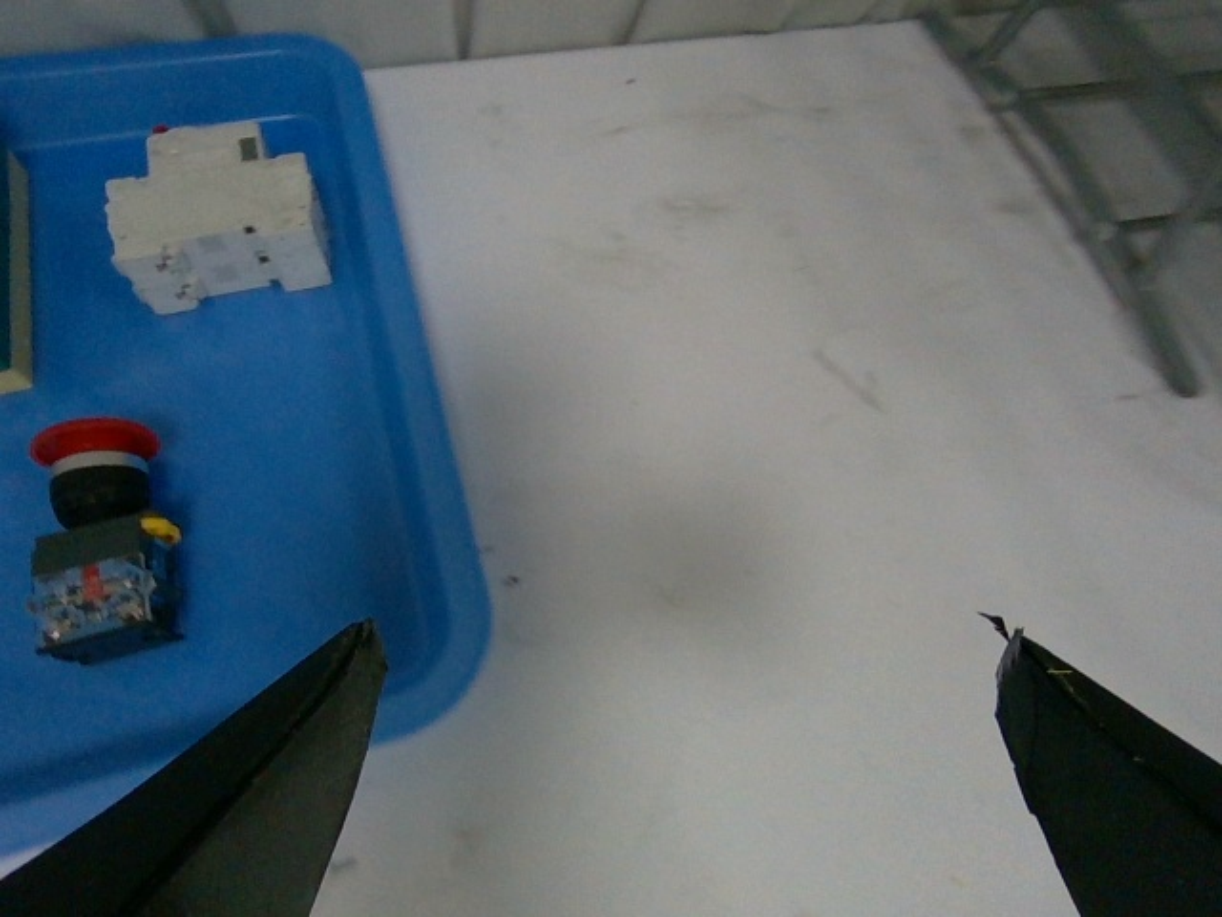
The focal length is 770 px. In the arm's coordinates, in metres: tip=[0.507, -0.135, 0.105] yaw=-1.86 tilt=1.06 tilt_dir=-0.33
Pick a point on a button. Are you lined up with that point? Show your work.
Button: at (98, 526)
Where the gripper would land, going straight down: (578, 806)
Gap right in the picture ≈ -0.160 m
Gap up in the picture ≈ 0.072 m
Picture right, in the arm's axes = (cos(yaw), sin(yaw)) = (cos(-1.86), sin(-1.86)) = (-0.285, -0.958)
Picture up, in the arm's axes = (-sin(yaw), cos(yaw)) = (0.958, -0.285)
Move = gap right × picture right + gap up × picture up = -0.160 × (-0.285, -0.958) + 0.072 × (0.958, -0.285) = (0.115, 0.133) m
Target = tip + move = (0.507, -0.135) + (0.115, 0.133) = (0.622, -0.002) m
Length of the move = √(0.115² + 0.133²) = 0.176 m
Lined up (within 0.02 m)? 0.176 ≥ 0.02, so no
